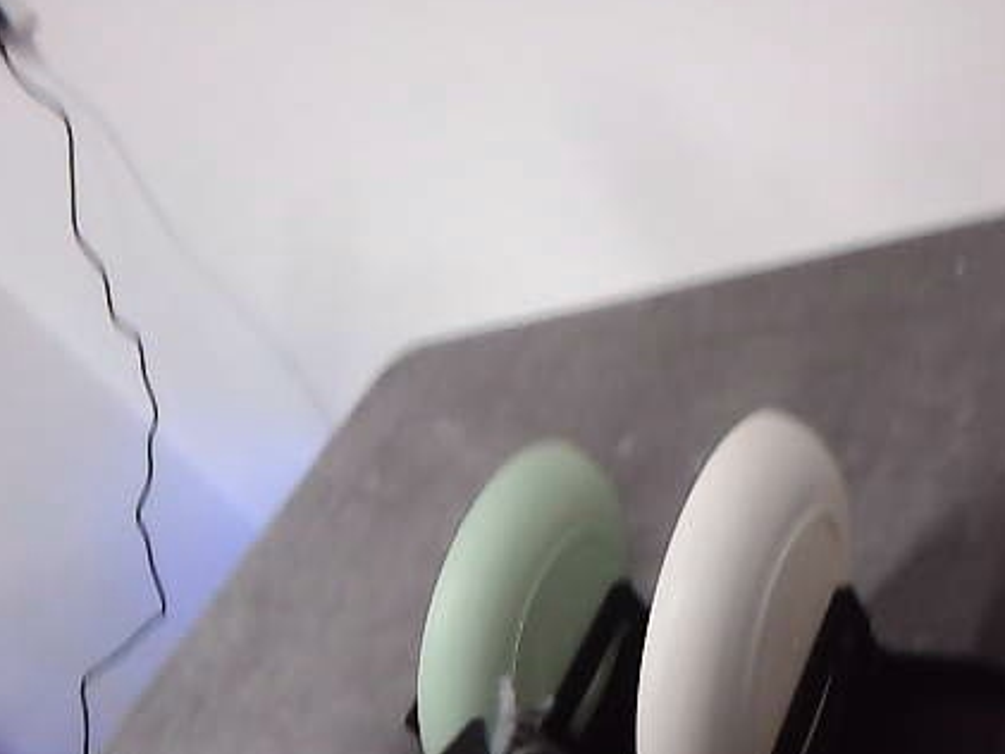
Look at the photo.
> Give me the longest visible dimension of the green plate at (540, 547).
around 16.8 centimetres
